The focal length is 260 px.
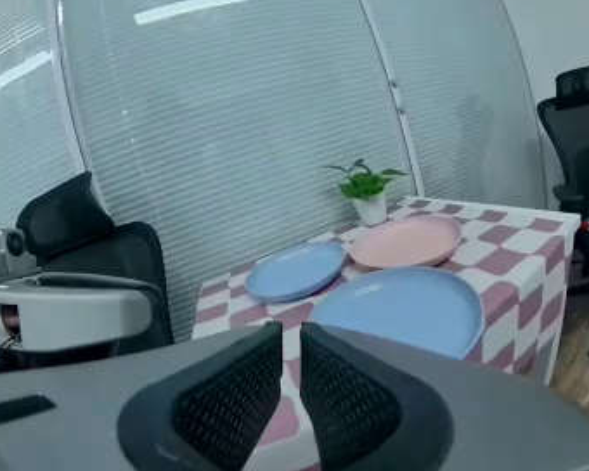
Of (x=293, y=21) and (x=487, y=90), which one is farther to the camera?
(x=487, y=90)

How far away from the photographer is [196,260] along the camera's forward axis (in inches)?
32.85

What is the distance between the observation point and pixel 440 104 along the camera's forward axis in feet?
3.12

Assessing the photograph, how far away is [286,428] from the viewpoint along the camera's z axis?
0.29 metres

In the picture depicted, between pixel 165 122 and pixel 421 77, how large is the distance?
1005mm

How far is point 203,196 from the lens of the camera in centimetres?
79.3

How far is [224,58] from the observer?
70.1 cm

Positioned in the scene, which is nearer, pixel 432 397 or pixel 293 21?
pixel 432 397

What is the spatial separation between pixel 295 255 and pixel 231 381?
658 mm

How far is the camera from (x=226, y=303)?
2.088 feet

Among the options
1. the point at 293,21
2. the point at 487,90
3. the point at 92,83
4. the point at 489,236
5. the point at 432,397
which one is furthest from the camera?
the point at 487,90

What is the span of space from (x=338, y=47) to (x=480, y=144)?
32.77 inches

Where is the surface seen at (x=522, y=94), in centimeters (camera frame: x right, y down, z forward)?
(135.9, -77.3, 110.9)

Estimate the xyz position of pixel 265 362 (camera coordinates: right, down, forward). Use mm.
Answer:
(-11, 50, 99)

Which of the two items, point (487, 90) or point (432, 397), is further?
point (487, 90)

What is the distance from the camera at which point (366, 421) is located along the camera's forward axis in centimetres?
7.3

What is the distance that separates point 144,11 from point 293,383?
1.07m

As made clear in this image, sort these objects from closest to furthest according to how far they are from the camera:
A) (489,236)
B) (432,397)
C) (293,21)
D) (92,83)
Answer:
(432,397) → (489,236) → (92,83) → (293,21)

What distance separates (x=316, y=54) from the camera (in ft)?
2.55

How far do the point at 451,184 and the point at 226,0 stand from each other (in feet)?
3.80

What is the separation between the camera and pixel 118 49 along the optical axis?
0.60 meters

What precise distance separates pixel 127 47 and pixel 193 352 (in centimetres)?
95.3

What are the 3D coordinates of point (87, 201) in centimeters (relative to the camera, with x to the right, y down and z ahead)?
(-50.8, -6.7, 53.7)
